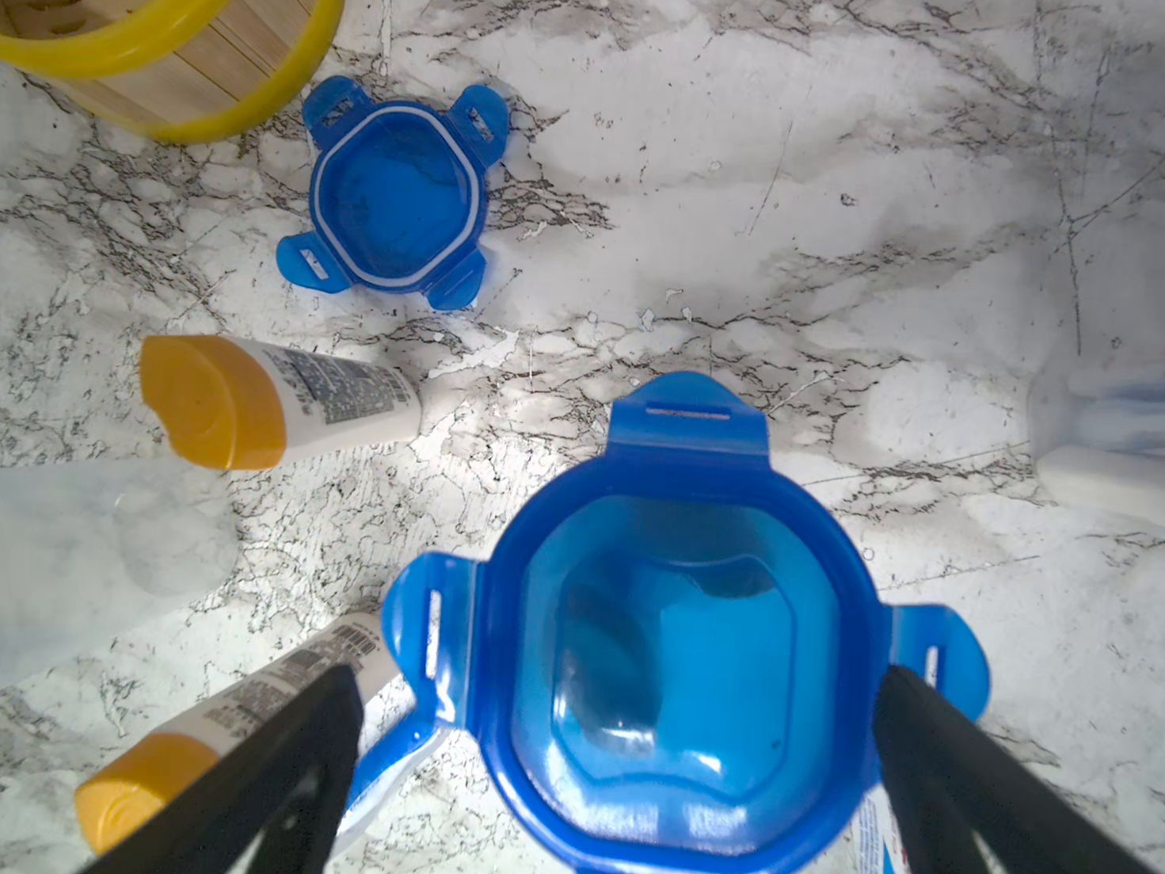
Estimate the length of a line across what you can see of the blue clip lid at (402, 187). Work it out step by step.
True size ~ 8.7 cm
Opposite edges: (313, 173), (486, 202)
Size in pixels = sqrt((486 - 313)**2 + (202 - 173)**2) = 175 px
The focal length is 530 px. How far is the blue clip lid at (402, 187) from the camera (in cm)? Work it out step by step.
Depth = focal length * true size / size in pixels = 530 * 8.7 / 175 = 26.3 cm
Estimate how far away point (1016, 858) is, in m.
0.06
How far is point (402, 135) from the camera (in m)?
0.27
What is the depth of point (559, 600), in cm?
10.6
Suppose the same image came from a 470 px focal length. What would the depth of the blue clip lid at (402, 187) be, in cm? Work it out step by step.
Depth = focal length * true size / size in pixels = 470 * 8.7 / 175 = 23.4 cm
